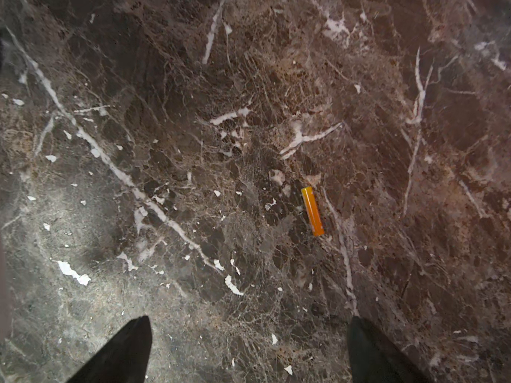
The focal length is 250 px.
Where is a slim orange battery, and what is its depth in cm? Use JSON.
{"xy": [312, 211], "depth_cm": 23.2}
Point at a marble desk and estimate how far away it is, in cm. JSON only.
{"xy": [435, 153], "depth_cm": 26.3}
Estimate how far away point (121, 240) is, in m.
0.219
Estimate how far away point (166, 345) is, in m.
0.215
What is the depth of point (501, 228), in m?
0.264
